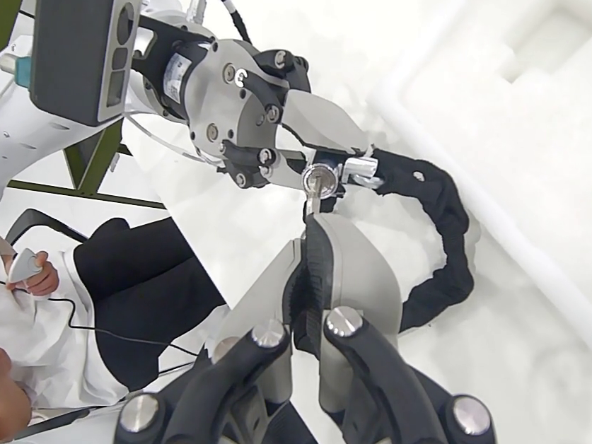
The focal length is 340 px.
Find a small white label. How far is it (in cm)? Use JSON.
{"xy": [178, 65], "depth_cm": 23.5}
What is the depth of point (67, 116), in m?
0.16
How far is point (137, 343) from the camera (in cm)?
75.6
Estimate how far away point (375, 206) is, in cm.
30.7
